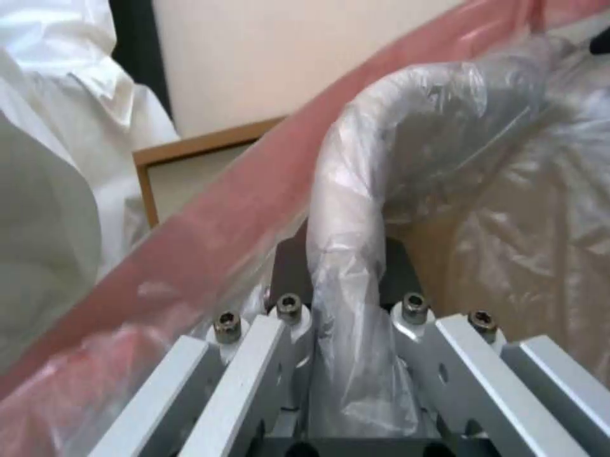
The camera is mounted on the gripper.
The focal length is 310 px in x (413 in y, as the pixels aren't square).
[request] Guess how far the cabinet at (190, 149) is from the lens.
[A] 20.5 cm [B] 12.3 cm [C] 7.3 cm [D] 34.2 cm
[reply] D
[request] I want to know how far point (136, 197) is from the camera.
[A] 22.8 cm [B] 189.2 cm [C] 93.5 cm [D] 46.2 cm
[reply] D
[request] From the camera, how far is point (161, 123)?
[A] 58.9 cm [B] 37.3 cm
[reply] A
